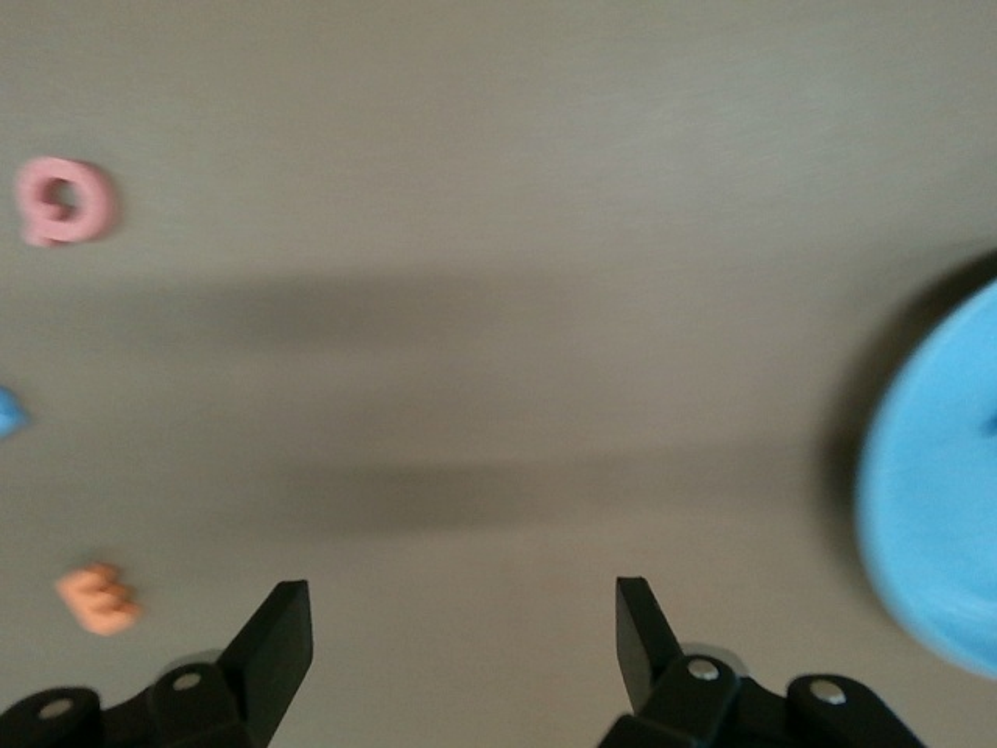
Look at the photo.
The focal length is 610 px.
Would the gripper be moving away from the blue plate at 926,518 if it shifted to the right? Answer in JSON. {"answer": false}
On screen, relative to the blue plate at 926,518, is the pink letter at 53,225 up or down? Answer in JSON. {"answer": "up"}
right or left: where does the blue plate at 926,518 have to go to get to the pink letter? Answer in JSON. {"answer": "left"}
